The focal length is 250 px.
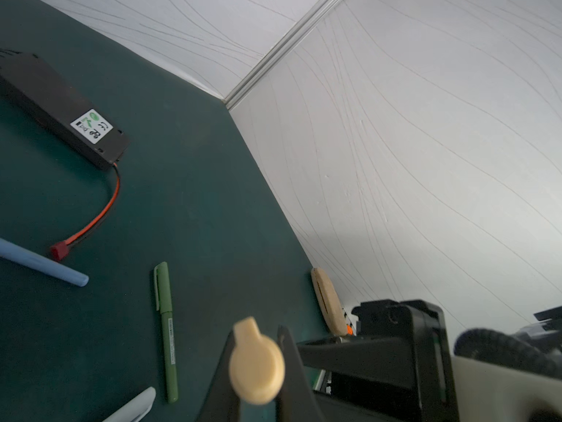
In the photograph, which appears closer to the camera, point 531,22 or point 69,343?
point 69,343

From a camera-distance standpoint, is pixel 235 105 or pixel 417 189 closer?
pixel 417 189

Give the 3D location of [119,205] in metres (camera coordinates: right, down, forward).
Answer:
(-0.207, -0.007, 0.291)

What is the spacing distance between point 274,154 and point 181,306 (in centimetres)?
59.1

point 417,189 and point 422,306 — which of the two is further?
point 417,189

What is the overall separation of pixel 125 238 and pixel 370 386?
279mm

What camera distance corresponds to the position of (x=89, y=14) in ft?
1.321

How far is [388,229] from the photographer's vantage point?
0.704 metres

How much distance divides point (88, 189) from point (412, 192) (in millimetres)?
698

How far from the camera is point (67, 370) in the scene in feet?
0.601

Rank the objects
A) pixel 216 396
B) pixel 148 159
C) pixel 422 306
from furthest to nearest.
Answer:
pixel 148 159 > pixel 422 306 > pixel 216 396

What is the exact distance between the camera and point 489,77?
0.615m

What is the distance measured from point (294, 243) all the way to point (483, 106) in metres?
0.533

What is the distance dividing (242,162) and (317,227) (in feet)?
0.960

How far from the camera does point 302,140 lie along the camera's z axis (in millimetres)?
773

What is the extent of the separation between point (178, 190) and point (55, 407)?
0.288m

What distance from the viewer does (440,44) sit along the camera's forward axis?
642mm

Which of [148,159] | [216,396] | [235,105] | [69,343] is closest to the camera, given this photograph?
[216,396]

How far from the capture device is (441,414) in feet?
0.417

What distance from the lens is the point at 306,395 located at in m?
0.067

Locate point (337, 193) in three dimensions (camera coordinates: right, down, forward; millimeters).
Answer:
(159, -50, 744)

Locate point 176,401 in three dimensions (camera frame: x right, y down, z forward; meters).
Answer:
(-0.108, 0.181, 0.245)

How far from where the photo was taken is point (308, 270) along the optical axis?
684 millimetres
